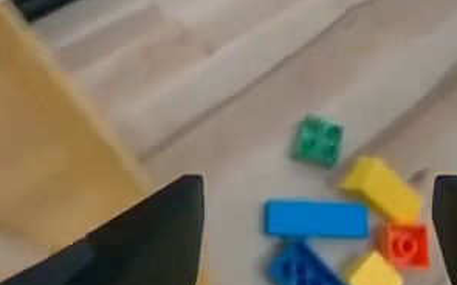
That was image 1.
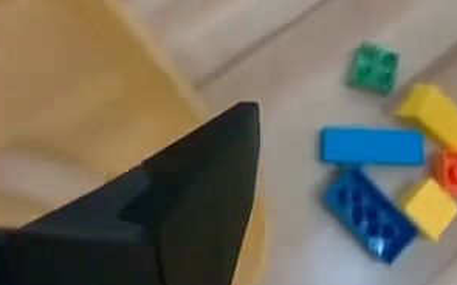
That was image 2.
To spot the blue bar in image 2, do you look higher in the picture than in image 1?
yes
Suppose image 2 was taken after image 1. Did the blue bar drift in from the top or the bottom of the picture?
the bottom
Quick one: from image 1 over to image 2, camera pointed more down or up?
down
